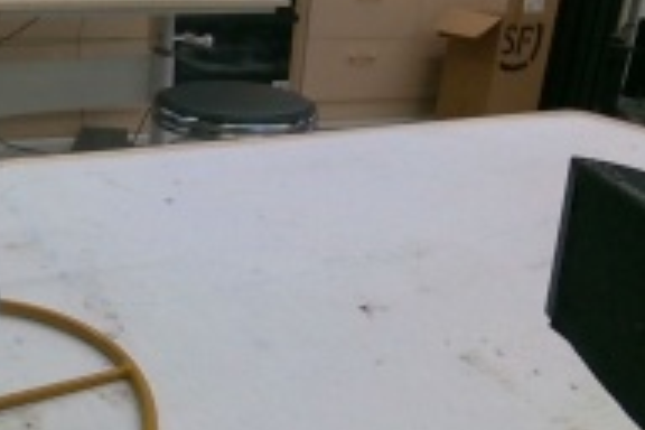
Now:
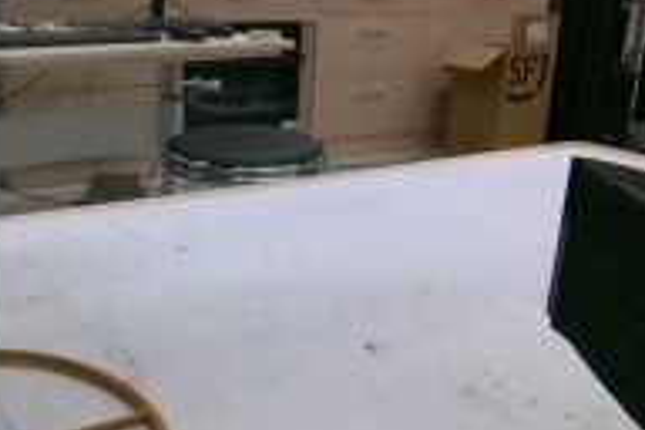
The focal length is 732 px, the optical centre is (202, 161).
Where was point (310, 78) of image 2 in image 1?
[303, 39]
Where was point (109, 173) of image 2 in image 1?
[96, 125]
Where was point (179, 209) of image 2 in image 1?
[168, 161]
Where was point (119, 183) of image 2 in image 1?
[106, 136]
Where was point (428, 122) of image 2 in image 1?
[419, 88]
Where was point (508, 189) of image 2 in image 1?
[505, 155]
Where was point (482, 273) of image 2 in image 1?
[481, 237]
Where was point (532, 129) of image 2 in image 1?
[524, 99]
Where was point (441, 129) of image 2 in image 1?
[433, 95]
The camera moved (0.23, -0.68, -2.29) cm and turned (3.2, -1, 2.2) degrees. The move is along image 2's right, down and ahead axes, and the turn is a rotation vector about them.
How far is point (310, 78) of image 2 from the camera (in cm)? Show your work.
Same point in image 1: (303, 39)
Lens distortion: small
With the camera's turn undone = (303, 39) rotated by (-3.2, 1, -2.2) degrees = (311, 76)
Disparity in y = 76 - 78 = -2 px, too small to triangulate
Estimated depth: about 312.9 cm
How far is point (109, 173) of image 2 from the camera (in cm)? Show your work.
Same point in image 1: (96, 125)
Lens distortion: small
With the camera's turn undone = (96, 125) rotated by (-3.2, 1, -2.2) degrees = (109, 170)
Disparity in y = 170 - 173 = -3 px, too small to triangulate
Estimated depth: about 228.6 cm
